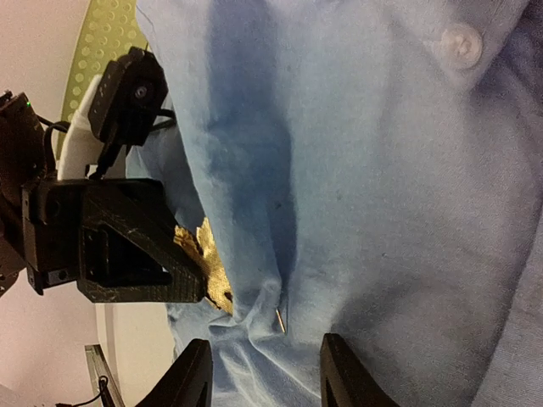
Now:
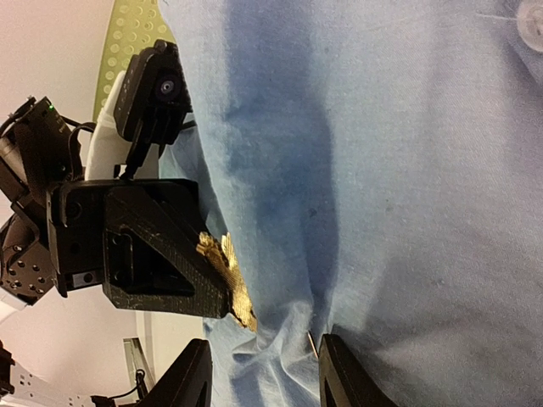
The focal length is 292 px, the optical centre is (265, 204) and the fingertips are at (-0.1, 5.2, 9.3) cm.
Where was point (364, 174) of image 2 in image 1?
[319, 171]
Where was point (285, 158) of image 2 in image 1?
[254, 160]
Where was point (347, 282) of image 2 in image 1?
[308, 263]
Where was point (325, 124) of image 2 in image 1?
[287, 130]
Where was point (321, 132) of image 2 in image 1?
[284, 138]
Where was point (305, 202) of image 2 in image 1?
[271, 196]
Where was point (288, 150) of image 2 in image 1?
[257, 154]
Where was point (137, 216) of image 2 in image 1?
[114, 213]
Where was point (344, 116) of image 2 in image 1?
[303, 124]
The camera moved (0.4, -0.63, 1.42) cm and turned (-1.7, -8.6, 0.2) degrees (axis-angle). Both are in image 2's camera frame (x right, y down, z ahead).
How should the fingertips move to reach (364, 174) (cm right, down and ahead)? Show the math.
Match in image 1: (319, 171)
Lens distortion: small
Without the rotation = (319, 171) rotated by (1.7, 8.6, -0.2) degrees = (366, 160)
Disparity in y = 160 − 174 = -14 px
Pixels from centre = 160 − 204 = -44 px
Depth = (focal length × move down − pixels from centre × move ahead) / disparity = (292 × (-0.63) − (-44) × 1.42) / (-14) = (-183.96 − (-62.48)) / (-14) = -121.48 / (-14) = 8.7 cm
Right of the camera = (x − centre x) × depth / focal length = (364 − 265) × 8.7 / 292 = 2.9 cm
Down from the camera = (y − centre y) × depth / focal length = (174 − 204) × 8.7 / 292 = -0.9 cm
Offset = (right, down, depth) − fingertips = (2.9, -0.9, 8.7) − (-0.1, 5.2, 9.3) = (3.0, -6.1, -0.6) cm
Between the fingers? no
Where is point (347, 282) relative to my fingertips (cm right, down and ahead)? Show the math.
Match in image 1: (308, 263)
Lens distortion: too large to triangulate
Depth ≈ 8.6 cm
Right of the camera = (x − centre x) × depth / focal length = (347 − 265) × 8.6 / 292 = 2.4 cm
Down from the camera = (y − centre y) × depth / focal length = (282 − 204) × 8.6 / 292 = 2.3 cm
Offset = (right, down, depth) − fingertips = (2.4, 2.3, 8.6) − (-0.1, 5.2, 9.3) = (2.5, -2.9, -0.7) cm
Between the fingers? no
